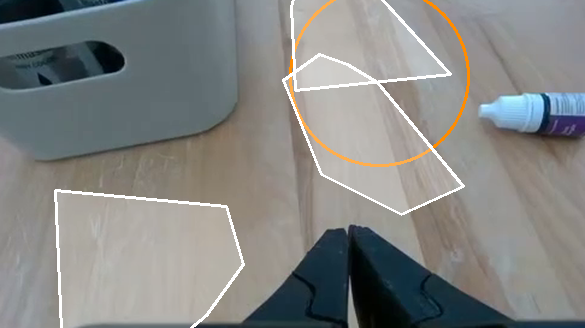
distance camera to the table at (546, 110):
16.3 cm
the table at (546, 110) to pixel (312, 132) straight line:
10.5 cm
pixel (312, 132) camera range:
19.6 cm
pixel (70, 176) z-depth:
20.4 cm
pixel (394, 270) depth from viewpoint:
7.6 cm
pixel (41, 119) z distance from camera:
18.3 cm
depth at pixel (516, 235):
14.8 cm
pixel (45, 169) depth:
20.9 cm
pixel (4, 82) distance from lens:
17.2 cm
